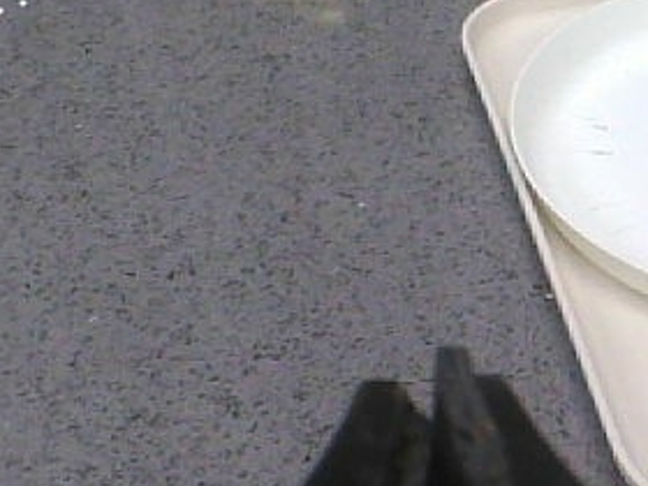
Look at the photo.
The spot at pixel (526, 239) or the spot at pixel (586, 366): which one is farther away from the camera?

the spot at pixel (526, 239)

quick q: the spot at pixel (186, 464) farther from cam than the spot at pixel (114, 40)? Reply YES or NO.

NO

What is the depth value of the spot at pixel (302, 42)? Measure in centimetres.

around 48 centimeters

